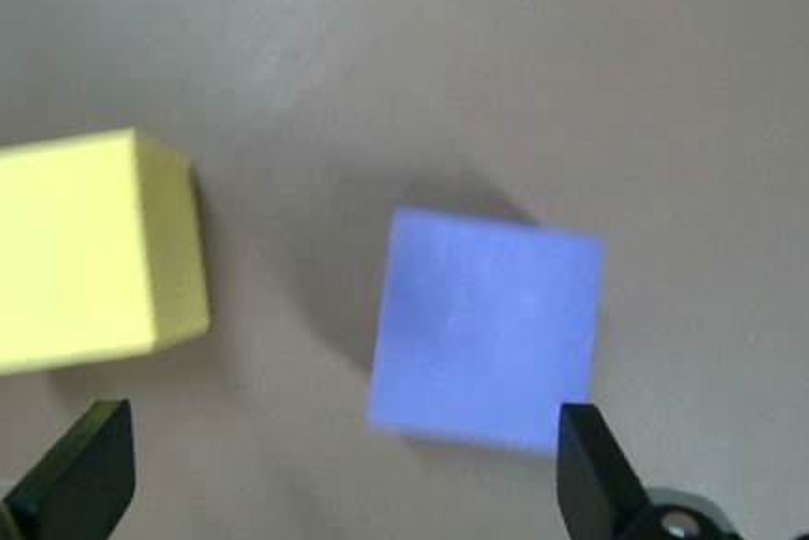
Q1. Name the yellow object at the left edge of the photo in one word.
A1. Block

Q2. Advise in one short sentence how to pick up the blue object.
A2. Center the fingers on two opposite sides, then close them gently and lift straight up.

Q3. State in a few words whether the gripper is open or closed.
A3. The gripper is open.

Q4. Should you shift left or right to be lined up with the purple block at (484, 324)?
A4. right

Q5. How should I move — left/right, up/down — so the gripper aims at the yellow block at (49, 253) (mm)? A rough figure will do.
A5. 85 to the left, then 37 up

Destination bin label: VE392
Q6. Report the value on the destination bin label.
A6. VE392

